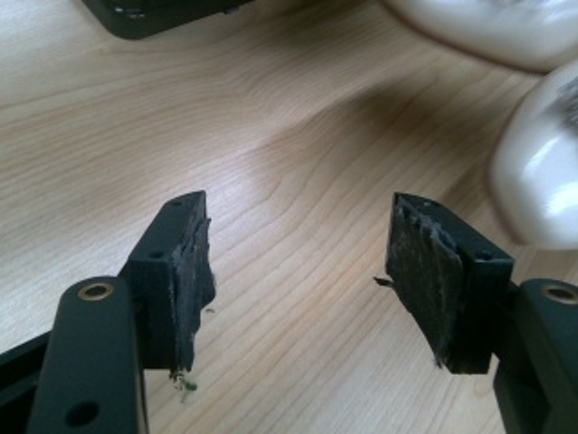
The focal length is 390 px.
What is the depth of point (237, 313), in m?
0.151
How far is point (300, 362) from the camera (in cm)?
15.2
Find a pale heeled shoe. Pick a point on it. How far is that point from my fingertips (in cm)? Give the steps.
Where the fingertips would meet: pixel (295, 224), depth ~ 11.2 cm
Pale heeled shoe: pixel (568, 163), depth ~ 11.7 cm
Ahead = object depth - fingertip depth = 11.7 - 11.2 = 0.5 cm
Right of the fingertips ~ 8.3 cm
Down from the fingertips ~ -1.8 cm
Straight-line distance = sqrt(ahead**2 + right**2 + down**2) = sqrt(0.5**2 + 8.3**2 + (-1.8)**2) = 8.5 cm
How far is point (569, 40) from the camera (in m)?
0.128
